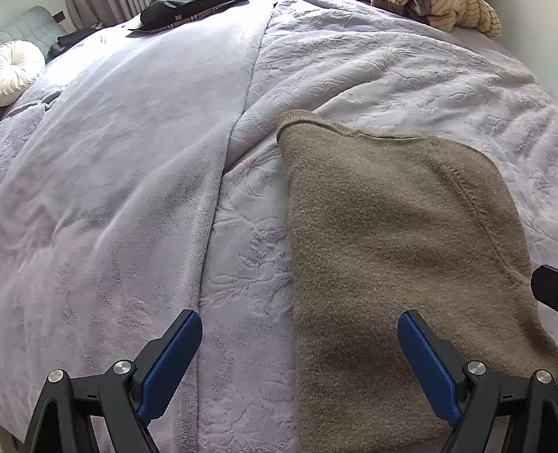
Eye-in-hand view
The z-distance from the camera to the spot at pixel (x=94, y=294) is 8in.
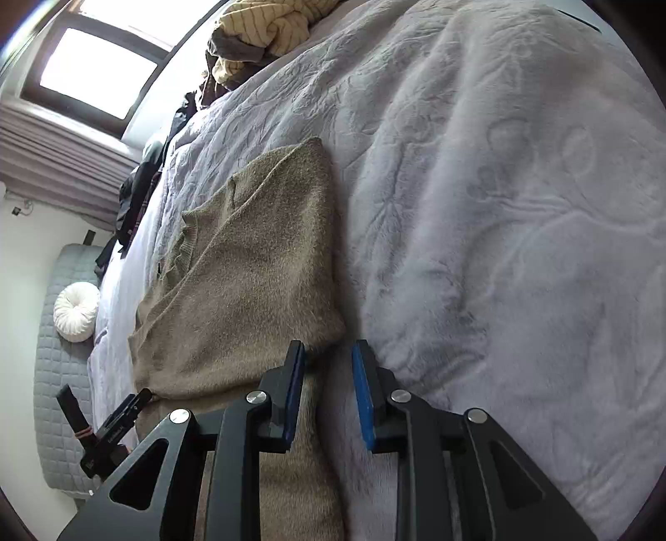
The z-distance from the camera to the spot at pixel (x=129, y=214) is 24in.
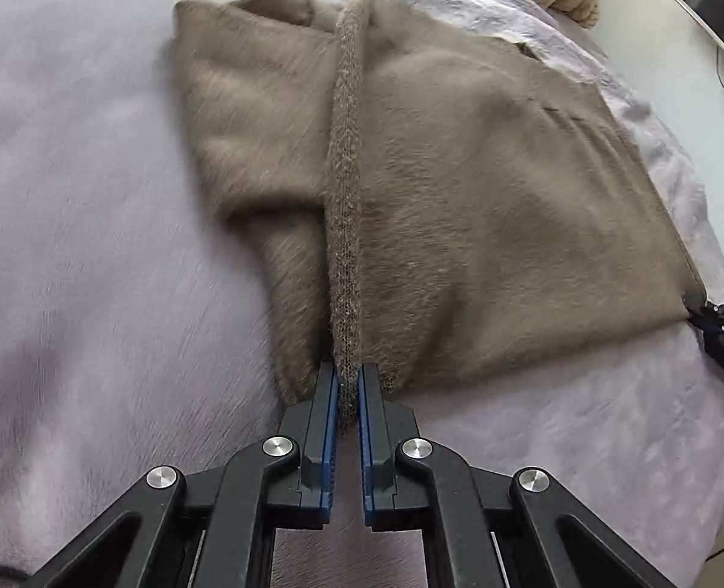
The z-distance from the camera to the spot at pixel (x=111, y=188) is 5in.
